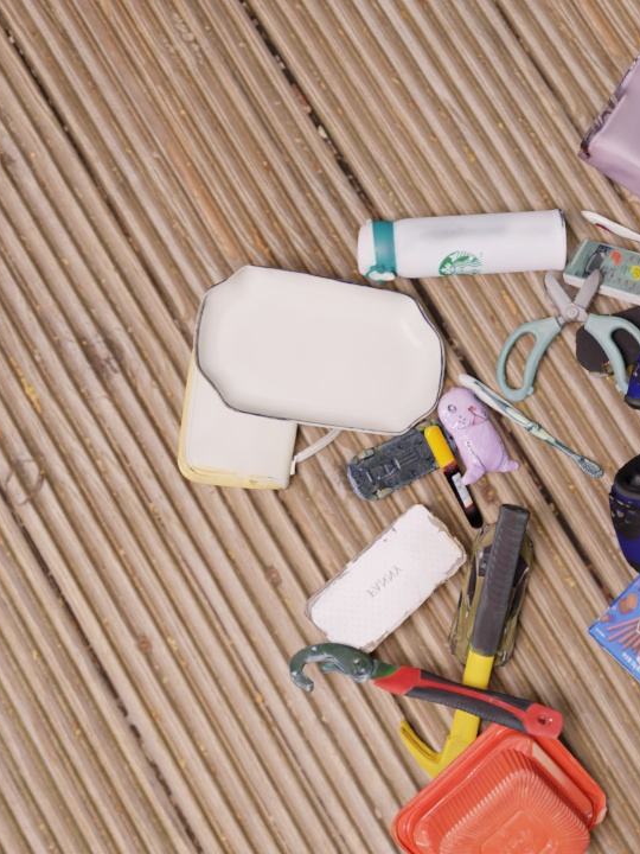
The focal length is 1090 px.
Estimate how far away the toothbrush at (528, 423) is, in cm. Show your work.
Edge pixels: (459, 375), (601, 476)
Physical size across the view ≈ 19.0 cm
Size in the image = √((601 − 459)² + (476 − 375)²) = 174 px
Depth = focal length × physical size ÷ size in the image = 1090 × 19.0 ÷ 174 = 119.0 cm
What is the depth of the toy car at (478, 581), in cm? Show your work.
Edge pixels: (522, 507), (490, 653)
Physical size across the view ≈ 15.7 cm
Size in the image = √((522 − 490)² + (653 − 507)²) = 149 px
Depth = focal length × physical size ÷ size in the image = 1090 × 15.7 ÷ 149 = 114.9 cm
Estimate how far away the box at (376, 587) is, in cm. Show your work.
Edge pixels: (325, 638), (448, 528)
Physical size across the view ≈ 17.1 cm
Size in the image = √((448 − 325)² + (638 − 528)²) = 165 px
Depth = focal length × physical size ÷ size in the image = 1090 × 17.1 ÷ 165 = 113.0 cm
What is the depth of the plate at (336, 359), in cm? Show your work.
Edge pixels: (196, 329), (444, 373)
Physical size across the view ≈ 26.5 cm
Size in the image = √((444 − 196)² + (373 − 329)²) = 252 px
Depth = focal length × physical size ÷ size in the image = 1090 × 26.5 ÷ 252 = 114.6 cm
